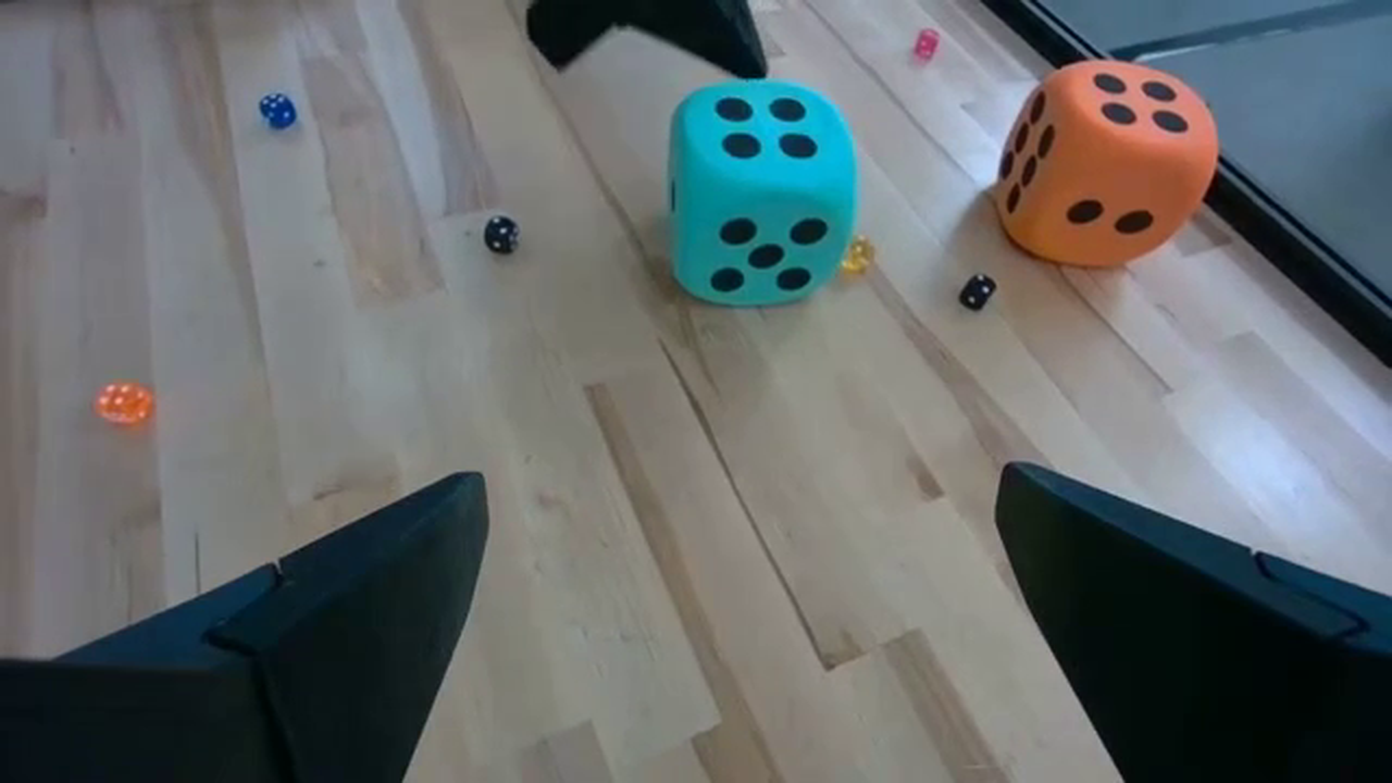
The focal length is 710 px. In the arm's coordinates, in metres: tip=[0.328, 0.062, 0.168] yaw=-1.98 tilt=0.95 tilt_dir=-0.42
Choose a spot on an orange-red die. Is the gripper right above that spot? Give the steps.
Orange-red die: pixel (122, 399)
Spot straight below the gripper: (712, 711)
Gap right in the picture ≈ -0.251 m
Gap up in the picture ≈ 0.116 m
Picture right, in the arm's axes = (cos(yaw), sin(yaw)) = (cos(-1.98), sin(-1.98)) = (-0.398, -0.917)
Picture up, in the arm's axes = (-sin(yaw), cos(yaw)) = (0.917, -0.398)
Move = gap right * picture right + gap up * picture up = -0.251 * (-0.398, -0.917) + 0.116 * (0.917, -0.398) = (0.206, 0.184) m
New position = tip + move = (0.328, 0.062) + (0.206, 0.184) = (0.534, 0.246) m
Distance to move = sqrt(0.206^2 + 0.184^2) = 0.276 m
Lined up (within 0.02 m)? 0.276 >= 0.02, so no
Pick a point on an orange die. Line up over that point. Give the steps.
Orange die: pixel (1110, 162)
Spot straight below the gripper: (712, 711)
Gap right in the picture ≈ 0.194 m
Gap up in the picture ≈ 0.234 m
Picture right, in the arm's axes = (cos(yaw), sin(yaw)) = (cos(-1.98), sin(-1.98)) = (-0.398, -0.917)
Picture up, in the arm's axes = (-sin(yaw), cos(yaw)) = (0.917, -0.398)
Move = gap right * picture right + gap up * picture up = 0.194 * (-0.398, -0.917) + 0.234 * (0.917, -0.398) = (0.137, -0.271) m
New position = tip + move = (0.328, 0.062) + (0.137, -0.271) = (0.465, -0.209) m
Distance to move = sqrt(0.137^2 + (-0.271)^2) = 0.304 m
Lined up before the move (within 0.02 m)? 0.304 >= 0.02, so no
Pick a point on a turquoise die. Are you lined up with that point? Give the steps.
Turquoise die: pixel (762, 133)
Spot straight below the gripper: (712, 711)
Gap right in the picture ≈ 0.022 m
Gap up in the picture ≈ 0.225 m
Picture right, in the arm's axes = (cos(yaw), sin(yaw)) = (cos(-1.98), sin(-1.98)) = (-0.398, -0.917)
Picture up, in the arm's axes = (-sin(yaw), cos(yaw)) = (0.917, -0.398)
Move = gap right * picture right + gap up * picture up = 0.022 * (-0.398, -0.917) + 0.225 * (0.917, -0.398) = (0.198, -0.110) m
New position = tip + move = (0.328, 0.062) + (0.198, -0.110) = (0.526, -0.048) m
Distance to move = sqrt(0.198^2 + (-0.110)^2) = 0.227 m
Lined up (within 0.02 m)? 0.227 >= 0.02, so no
